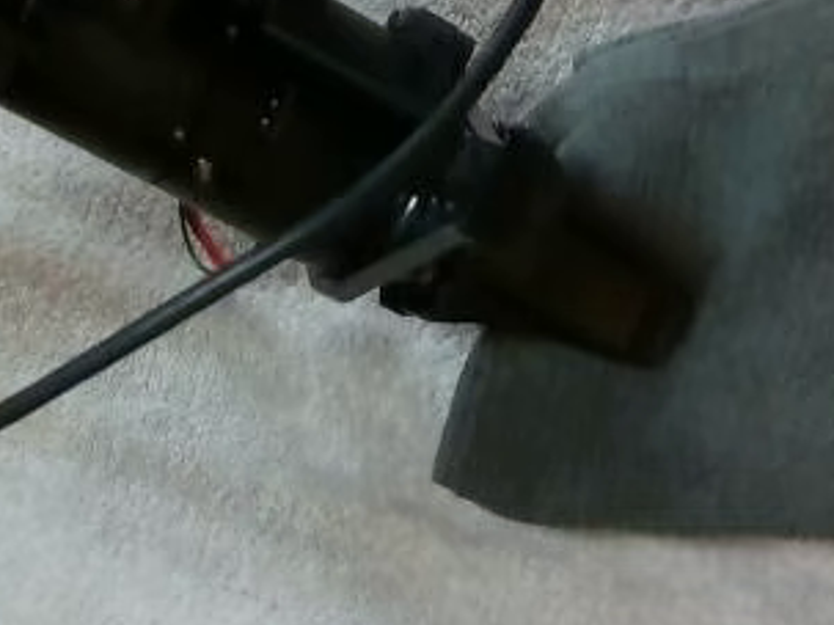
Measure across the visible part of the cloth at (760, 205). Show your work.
Physical size ≈ 14.7 cm
Edge pixels: (743, 533), (771, 0)
Size in pixels = √((771 - 743)² + (533 - 0)²) = 534 px
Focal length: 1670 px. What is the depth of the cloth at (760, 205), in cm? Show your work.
Depth = focal length · physical size / size in pixels = 1670 · 14.7 / 534 = 46.0 cm
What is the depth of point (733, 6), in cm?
47.3
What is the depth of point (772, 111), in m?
0.458
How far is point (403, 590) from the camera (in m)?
0.495
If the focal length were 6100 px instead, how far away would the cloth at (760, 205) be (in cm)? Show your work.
Depth = focal length · physical size / size in pixels = 6100 · 14.7 / 534 = 167.9 cm
